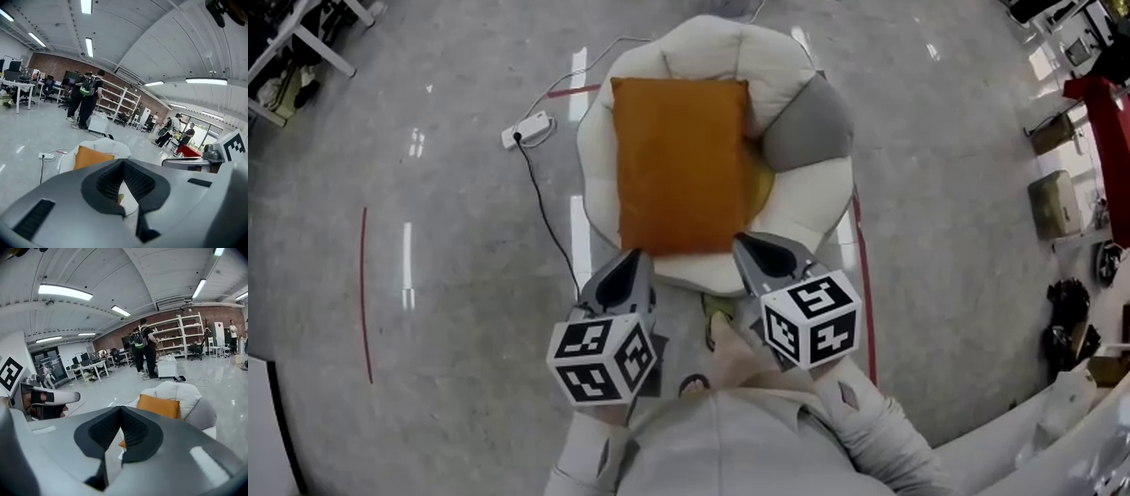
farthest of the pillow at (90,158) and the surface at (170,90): surface at (170,90)
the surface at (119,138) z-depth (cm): 234
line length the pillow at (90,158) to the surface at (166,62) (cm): 302
